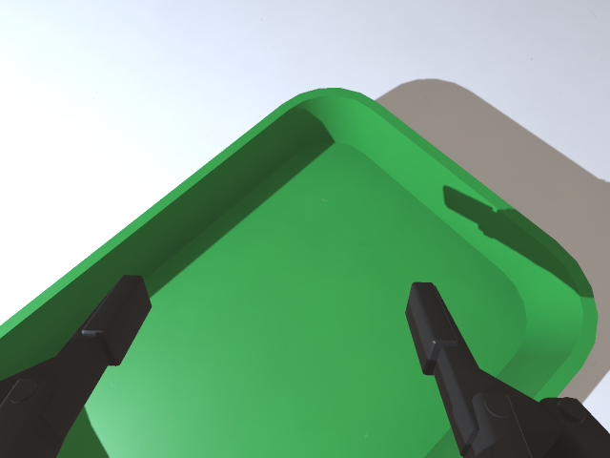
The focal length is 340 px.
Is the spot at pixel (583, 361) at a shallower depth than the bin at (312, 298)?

yes

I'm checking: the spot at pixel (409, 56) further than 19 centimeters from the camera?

yes

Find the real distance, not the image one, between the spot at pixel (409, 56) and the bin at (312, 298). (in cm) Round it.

roughly 20 centimeters

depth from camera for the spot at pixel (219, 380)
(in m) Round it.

roughly 0.20 meters

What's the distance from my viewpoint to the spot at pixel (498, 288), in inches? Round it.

roughly 8 inches

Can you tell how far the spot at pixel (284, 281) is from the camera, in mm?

roughly 216 millimeters

